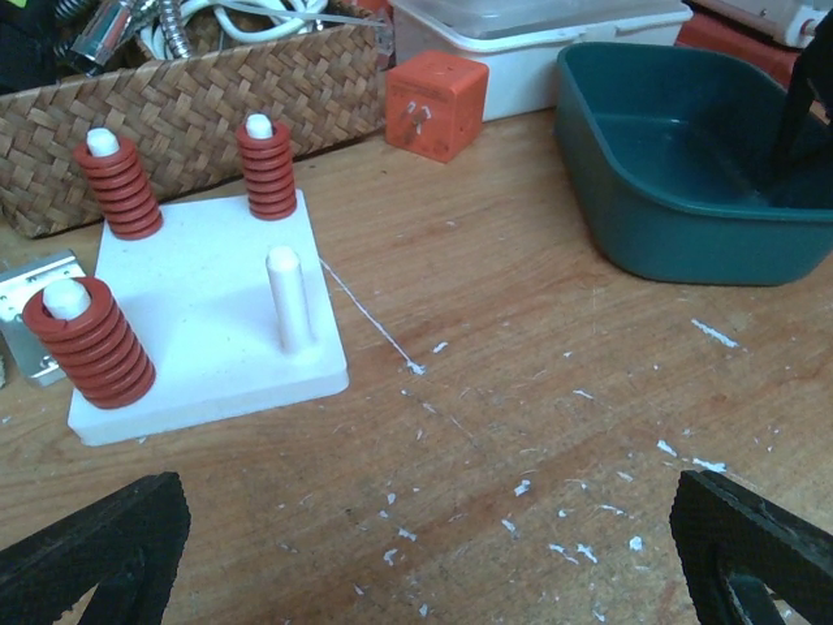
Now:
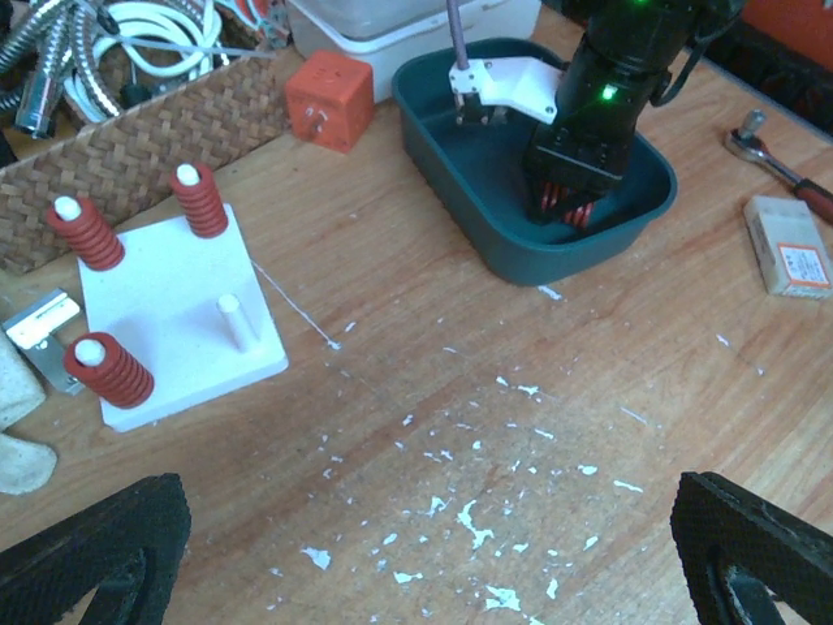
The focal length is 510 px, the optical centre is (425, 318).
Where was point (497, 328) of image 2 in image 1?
[651, 374]
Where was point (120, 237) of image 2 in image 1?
[161, 208]
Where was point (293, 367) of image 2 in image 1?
[355, 390]
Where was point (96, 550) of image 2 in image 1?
on the gripper
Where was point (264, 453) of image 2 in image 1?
[294, 509]
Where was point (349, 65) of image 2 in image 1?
[463, 63]
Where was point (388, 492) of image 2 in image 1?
[490, 605]
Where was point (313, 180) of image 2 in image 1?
[403, 183]
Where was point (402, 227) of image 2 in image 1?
[513, 241]
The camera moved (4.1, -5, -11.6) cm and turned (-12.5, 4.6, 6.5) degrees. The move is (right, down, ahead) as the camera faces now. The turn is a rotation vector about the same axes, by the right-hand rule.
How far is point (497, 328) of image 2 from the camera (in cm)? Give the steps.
Same point in image 1: (651, 374)
Lens distortion: small
With the camera's turn undone = (651, 374) rotated by (12.5, -4.6, -6.5) degrees = (603, 239)
Parallax in x = 603 - 497 = 106 px
Pixels from centre = 603 - 425 = 178 px
Depth = (focal length * move right - pixels from centre * move ahead) / parallax = (510 * 4.1 - 178 * (-11.6)) / 106 = (2091 - (-2064.8)) / 106 = 4155.8 / 106 = 39.2 cm
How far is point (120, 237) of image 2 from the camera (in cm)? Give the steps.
Same point in image 1: (161, 208)
Lens distortion: small
With the camera's turn undone = (161, 208) rotated by (12.5, -4.6, -6.5) degrees = (66, 113)
Parallax in y = 113 - 237 = -124 px
Pixels from centre = 113 - 318 = -205 px
Depth = (focal length * move down - pixels from centre * move ahead) / parallax = (510 * (-5) - (-205) * (-11.6)) / (-124) = (-2550 - 2378) / (-124) = -4928 / (-124) = 39.7 cm
